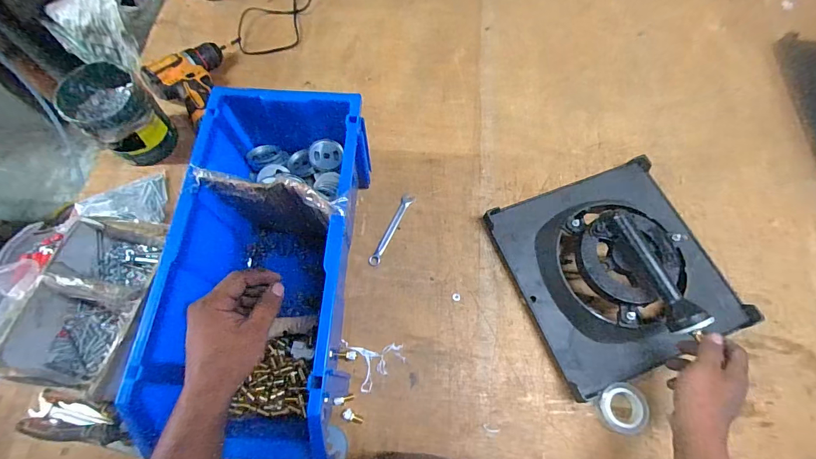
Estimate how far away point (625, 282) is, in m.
0.508
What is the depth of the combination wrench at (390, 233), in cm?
62.9
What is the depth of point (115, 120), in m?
0.588
